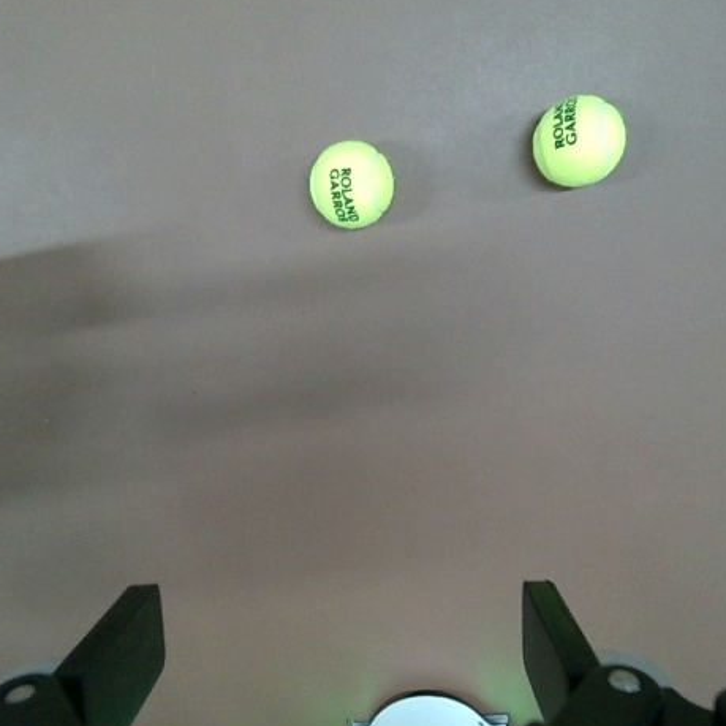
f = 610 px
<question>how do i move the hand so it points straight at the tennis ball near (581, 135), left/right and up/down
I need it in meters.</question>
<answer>0.159 right, then 0.199 up</answer>
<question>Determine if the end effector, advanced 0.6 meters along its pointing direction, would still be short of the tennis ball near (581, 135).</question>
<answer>no</answer>
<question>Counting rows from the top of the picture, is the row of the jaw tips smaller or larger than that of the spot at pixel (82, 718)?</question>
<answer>smaller</answer>
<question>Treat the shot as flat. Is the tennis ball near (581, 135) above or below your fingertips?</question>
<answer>above</answer>
